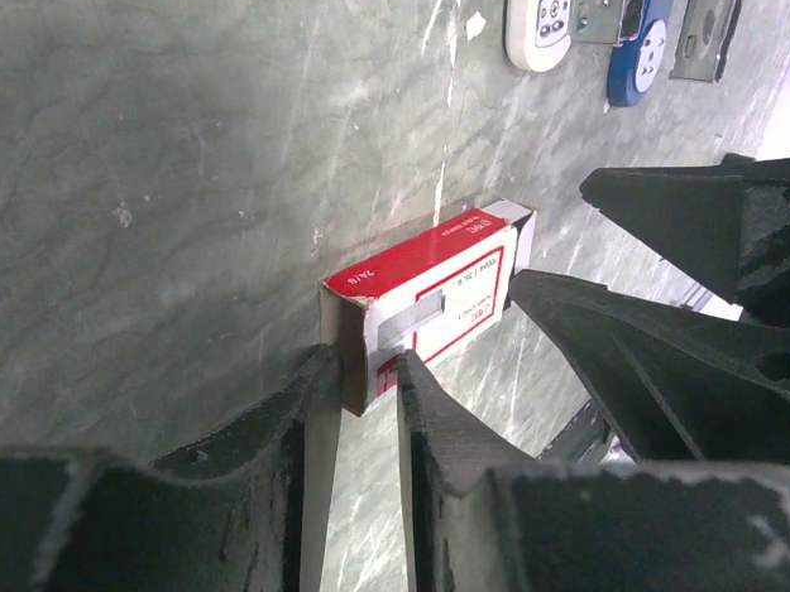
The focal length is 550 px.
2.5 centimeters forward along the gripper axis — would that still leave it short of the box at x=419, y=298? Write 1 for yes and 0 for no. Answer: 0
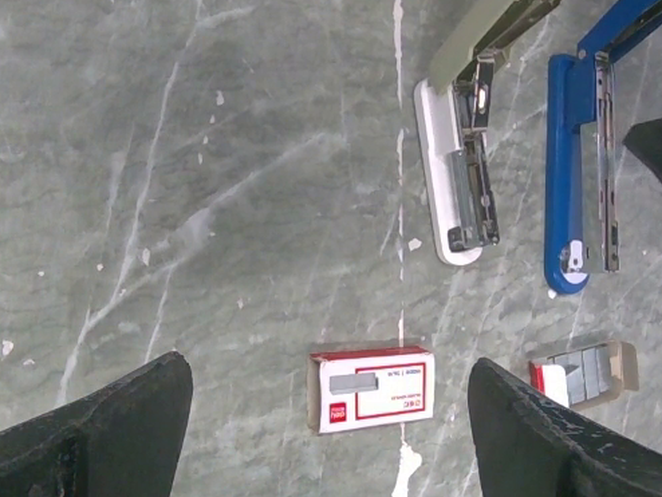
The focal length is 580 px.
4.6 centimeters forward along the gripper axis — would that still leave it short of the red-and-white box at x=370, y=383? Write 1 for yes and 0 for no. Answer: 1
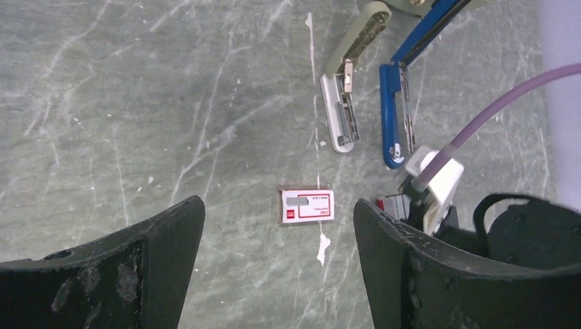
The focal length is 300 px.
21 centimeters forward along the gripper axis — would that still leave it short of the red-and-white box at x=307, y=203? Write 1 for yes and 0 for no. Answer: 0
